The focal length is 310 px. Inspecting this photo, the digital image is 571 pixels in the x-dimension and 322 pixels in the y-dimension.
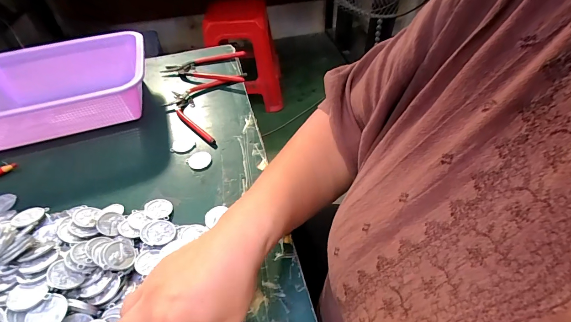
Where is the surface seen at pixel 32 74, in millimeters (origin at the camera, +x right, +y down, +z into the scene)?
(-424, -144, 513)

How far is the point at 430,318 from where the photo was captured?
16.4 cm

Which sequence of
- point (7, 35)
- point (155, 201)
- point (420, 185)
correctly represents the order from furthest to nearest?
point (7, 35), point (155, 201), point (420, 185)

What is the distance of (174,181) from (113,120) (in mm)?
161

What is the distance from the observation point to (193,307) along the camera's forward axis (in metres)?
0.206

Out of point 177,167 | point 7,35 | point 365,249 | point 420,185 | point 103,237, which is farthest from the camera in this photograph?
point 7,35

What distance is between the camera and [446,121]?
18.6cm

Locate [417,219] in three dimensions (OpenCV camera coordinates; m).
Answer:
(0.081, 0.036, 0.186)

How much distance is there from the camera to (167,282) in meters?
0.219

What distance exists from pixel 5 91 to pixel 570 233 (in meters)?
0.700

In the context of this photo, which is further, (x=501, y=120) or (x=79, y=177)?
(x=79, y=177)

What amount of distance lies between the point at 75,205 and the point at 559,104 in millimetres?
443

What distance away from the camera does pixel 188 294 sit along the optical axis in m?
0.208

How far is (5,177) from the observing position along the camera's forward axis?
401 millimetres

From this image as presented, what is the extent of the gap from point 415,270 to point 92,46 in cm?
57.6

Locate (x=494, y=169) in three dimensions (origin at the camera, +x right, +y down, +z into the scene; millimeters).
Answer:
(109, 4, 160)

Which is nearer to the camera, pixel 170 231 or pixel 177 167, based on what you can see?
pixel 170 231

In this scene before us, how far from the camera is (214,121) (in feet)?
1.505

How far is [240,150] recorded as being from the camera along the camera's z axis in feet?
1.376

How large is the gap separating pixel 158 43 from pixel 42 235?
1516 millimetres

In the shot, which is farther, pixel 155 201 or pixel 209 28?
pixel 209 28

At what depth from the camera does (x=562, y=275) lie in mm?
132

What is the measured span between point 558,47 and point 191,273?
249 millimetres
